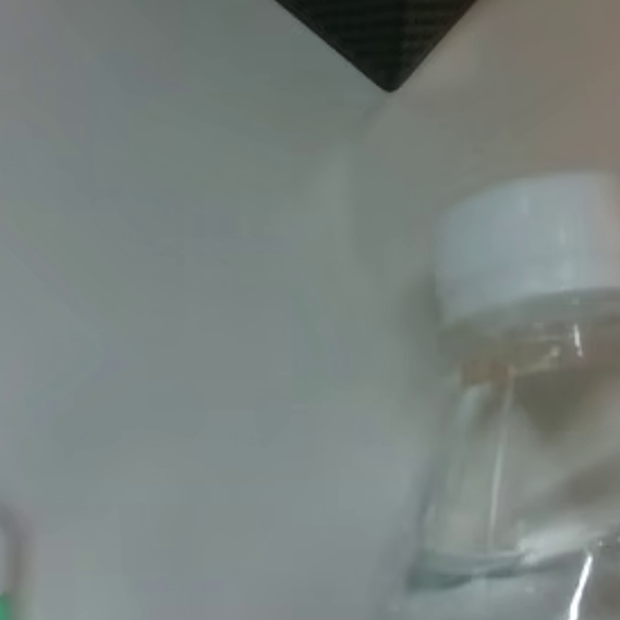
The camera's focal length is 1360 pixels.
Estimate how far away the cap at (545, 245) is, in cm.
17.7
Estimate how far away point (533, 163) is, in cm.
22.5
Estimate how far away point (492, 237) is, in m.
0.184
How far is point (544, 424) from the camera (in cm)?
18.9
